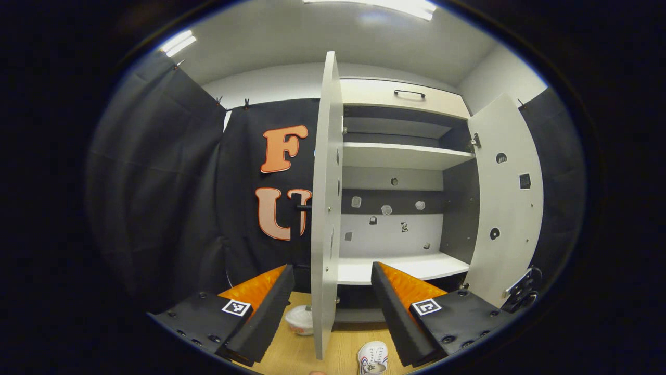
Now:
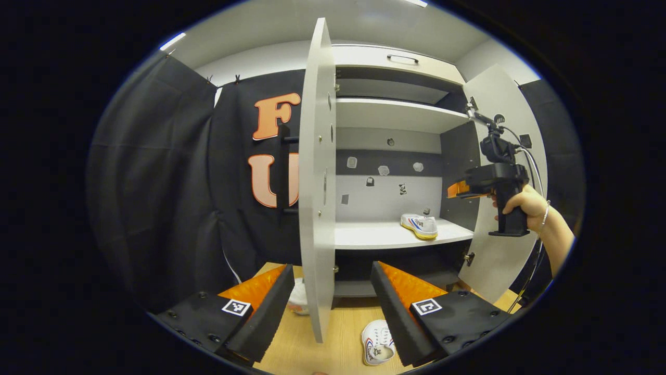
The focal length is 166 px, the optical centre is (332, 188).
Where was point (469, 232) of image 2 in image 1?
[465, 266]
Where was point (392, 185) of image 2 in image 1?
[394, 223]
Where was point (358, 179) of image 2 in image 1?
[361, 218]
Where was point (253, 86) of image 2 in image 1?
[262, 113]
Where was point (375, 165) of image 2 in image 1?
[378, 205]
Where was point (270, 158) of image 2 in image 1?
[277, 192]
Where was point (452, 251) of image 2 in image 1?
[448, 284]
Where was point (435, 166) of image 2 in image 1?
[436, 203]
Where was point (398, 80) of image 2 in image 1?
[404, 119]
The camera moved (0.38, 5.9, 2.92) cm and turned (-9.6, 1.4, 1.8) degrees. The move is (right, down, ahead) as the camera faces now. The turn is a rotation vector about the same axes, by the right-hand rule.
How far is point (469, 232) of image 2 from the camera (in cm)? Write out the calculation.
Same point in image 1: (465, 266)
Lens distortion: too large to triangulate
Depth by eye ~ 40.1 cm
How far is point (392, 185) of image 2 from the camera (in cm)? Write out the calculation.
Same point in image 1: (394, 223)
Lens distortion: too large to triangulate
Depth by eye ~ 67.5 cm
